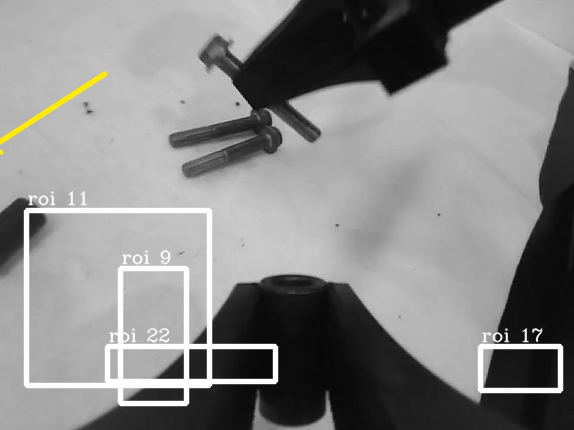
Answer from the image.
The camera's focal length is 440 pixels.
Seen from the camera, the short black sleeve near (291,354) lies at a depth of 10 cm.
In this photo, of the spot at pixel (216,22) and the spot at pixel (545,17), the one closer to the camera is the spot at pixel (216,22).
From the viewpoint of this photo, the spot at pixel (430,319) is 26 cm away.
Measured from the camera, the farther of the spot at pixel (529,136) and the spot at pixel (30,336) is the spot at pixel (529,136).
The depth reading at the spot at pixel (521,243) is 33 cm.
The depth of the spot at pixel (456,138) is 38 cm.
